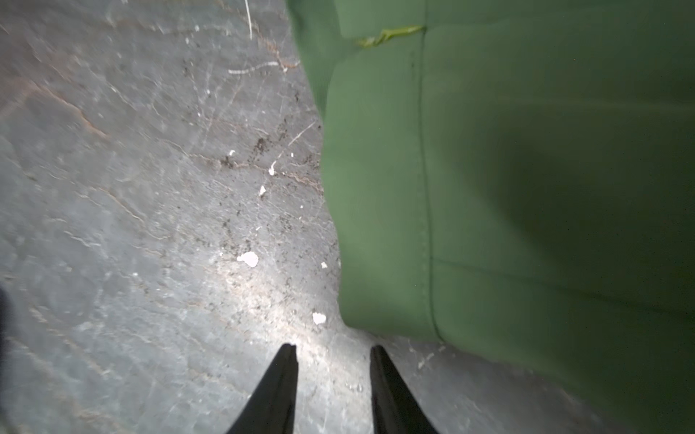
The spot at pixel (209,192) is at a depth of 15 centimeters.
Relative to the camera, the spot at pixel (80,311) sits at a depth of 16 centimeters.
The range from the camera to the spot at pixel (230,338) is 14 centimeters.
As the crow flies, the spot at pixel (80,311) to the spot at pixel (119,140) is 11 centimeters.
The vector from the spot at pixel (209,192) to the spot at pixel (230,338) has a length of 8 centimeters.
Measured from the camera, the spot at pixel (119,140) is 16 centimeters away.
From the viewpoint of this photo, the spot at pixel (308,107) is 14 centimeters away.
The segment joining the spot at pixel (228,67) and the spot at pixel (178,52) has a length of 4 centimeters.
